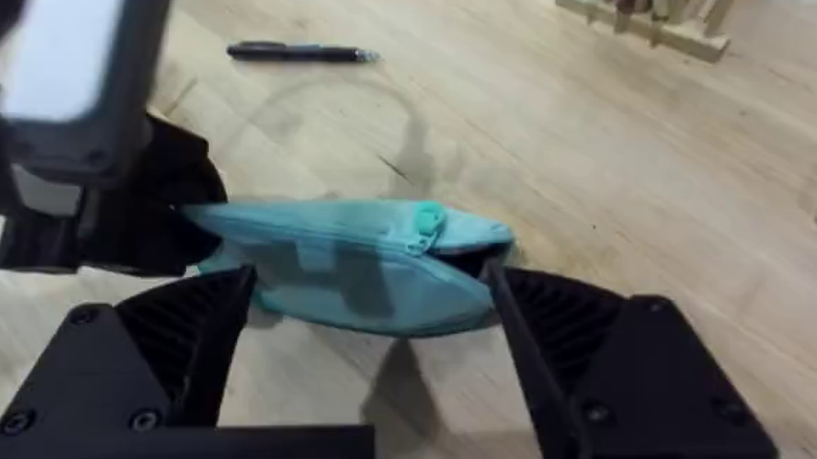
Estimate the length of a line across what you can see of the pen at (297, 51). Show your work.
Physical size ~ 13.9 cm
Endpoints: (227, 50), (375, 53)
Size in the image = sqrt((375 - 227)**2 + (53 - 50)**2) = 148 px
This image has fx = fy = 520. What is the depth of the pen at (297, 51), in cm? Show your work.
Depth = focal length * physical size / size in the image = 520 * 13.9 / 148 = 48.8 cm
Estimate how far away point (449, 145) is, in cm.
40.6
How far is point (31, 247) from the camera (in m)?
0.247
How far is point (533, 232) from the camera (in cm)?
37.0
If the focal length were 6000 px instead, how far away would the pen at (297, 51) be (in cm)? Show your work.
Depth = focal length * physical size / size in the image = 6000 * 13.9 / 148 = 563.5 cm
